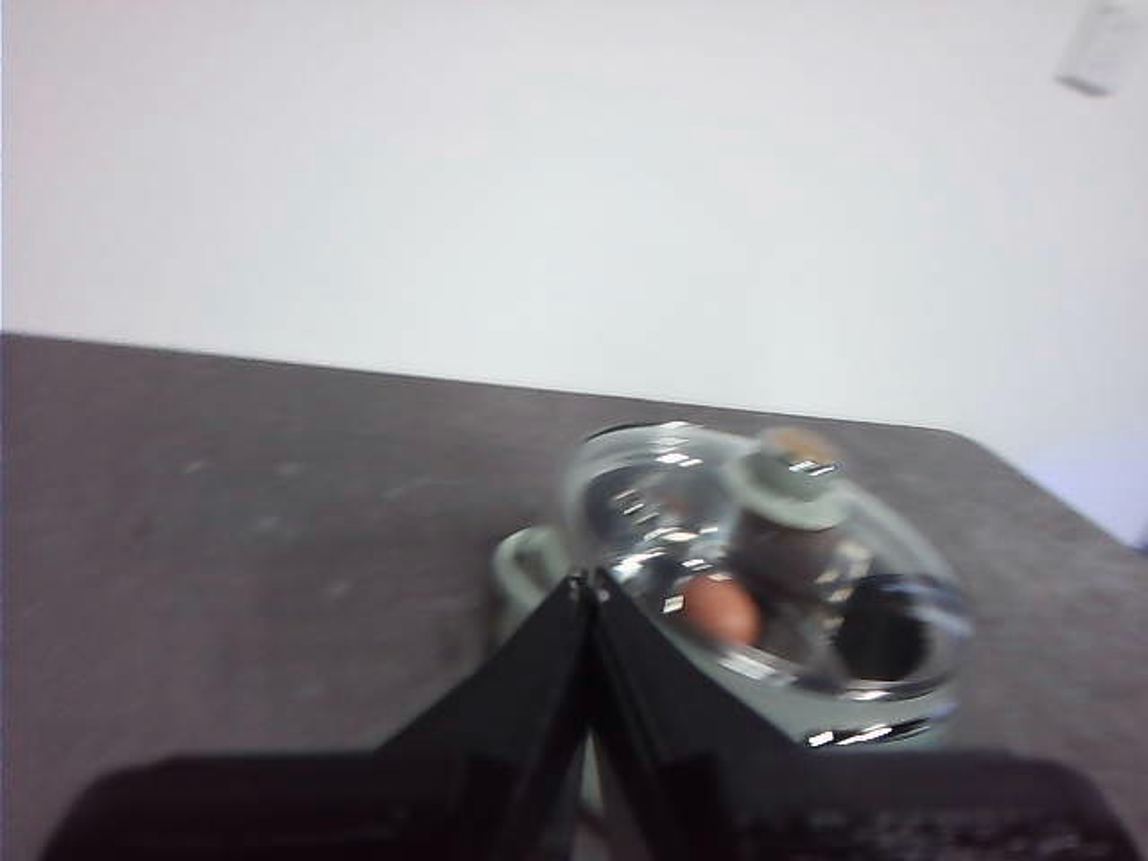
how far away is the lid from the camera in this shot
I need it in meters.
0.462m
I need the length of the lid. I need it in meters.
0.230m
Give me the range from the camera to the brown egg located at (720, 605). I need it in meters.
0.486m
